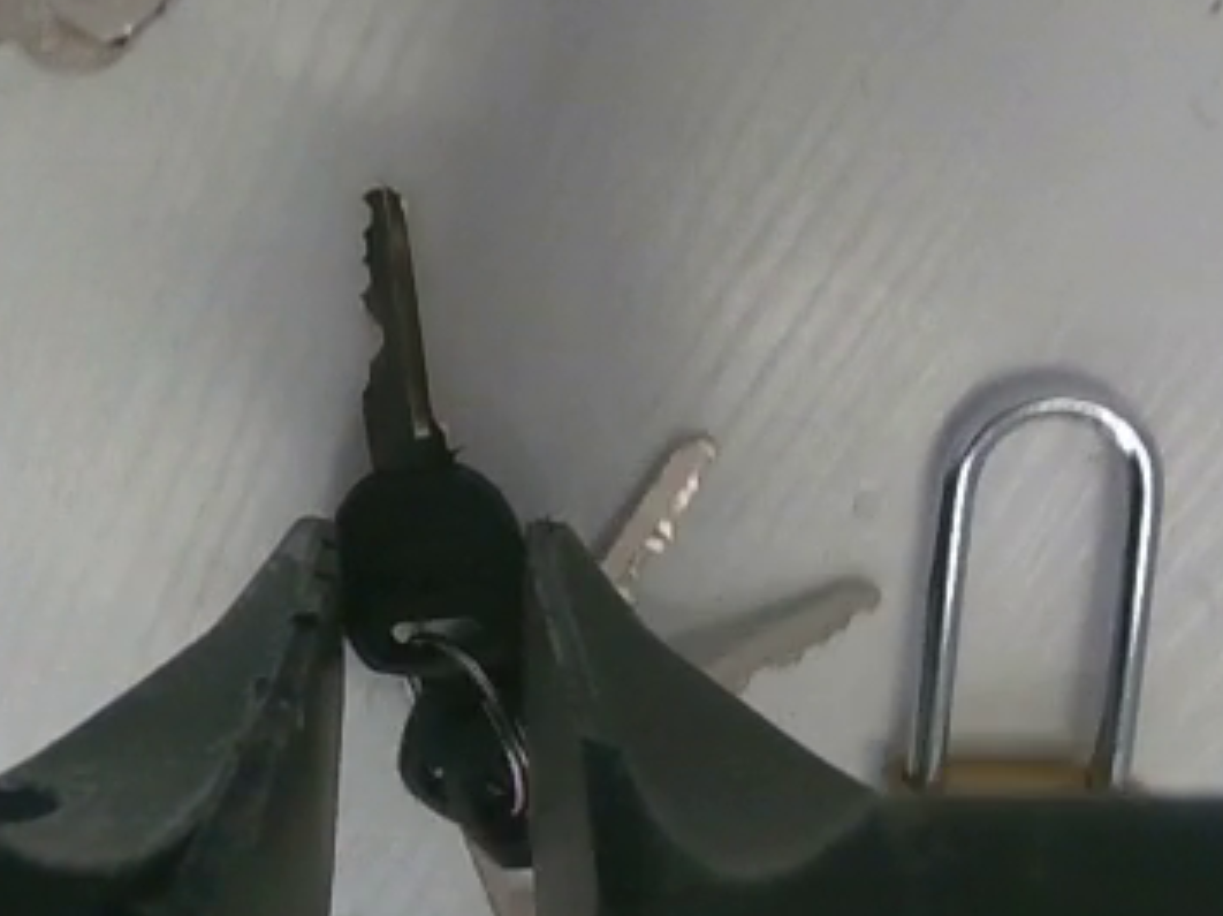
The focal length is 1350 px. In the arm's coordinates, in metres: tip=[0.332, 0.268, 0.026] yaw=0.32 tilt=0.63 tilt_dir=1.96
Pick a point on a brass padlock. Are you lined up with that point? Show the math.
Brass padlock: at (934, 769)
Spot straight below the gripper: (437, 548)
Gap right in the picture: about 0.059 m
Gap up in the picture: about -0.029 m
Picture right, in the arm's axes = (cos(yaw), sin(yaw)) = (cos(0.32), sin(0.32)) = (0.949, 0.315)
Picture up, in the arm's axes = (-sin(yaw), cos(yaw)) = (-0.315, 0.949)
Move = gap right * picture right + gap up * picture up = 0.059 * (0.949, 0.315) + (-0.029) * (-0.315, 0.949) = (0.065, -0.009) m
Target = tip + move = (0.332, 0.268) + (0.065, -0.009) = (0.397, 0.259) m
Length of the move = sqrt(0.065^2 + (-0.009)^2) = 0.066 m
Lined up (within 0.02 m)? 0.066 >= 0.02, so no
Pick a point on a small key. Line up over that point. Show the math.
Small key: at (5, 1)
Spot straight below the gripper: (437, 548)
Gap right in the picture: about -0.045 m
Gap up in the picture: about 0.058 m
Picture right, in the arm's axes = (cos(yaw), sin(yaw)) = (cos(0.32), sin(0.32)) = (0.949, 0.315)
Picture up, in the arm's axes = (-sin(yaw), cos(yaw)) = (-0.315, 0.949)
Move = gap right * picture right + gap up * picture up = -0.045 * (0.949, 0.315) + 0.058 * (-0.315, 0.949) = (-0.061, 0.041) m
Target = tip + move = (0.332, 0.268) + (-0.061, 0.041) = (0.271, 0.309) m
Length of the move = sqrt((-0.061)^2 + 0.041^2) = 0.073 m
Lined up already (within 0.02 m)? 0.073 >= 0.02, so no
